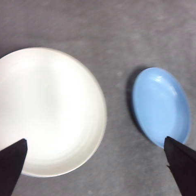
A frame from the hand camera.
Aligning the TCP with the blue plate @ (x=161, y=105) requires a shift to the right.
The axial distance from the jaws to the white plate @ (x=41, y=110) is 17cm.
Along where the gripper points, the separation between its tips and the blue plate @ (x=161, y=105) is 32cm.
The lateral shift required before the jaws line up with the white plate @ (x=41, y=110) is 9cm to the left.
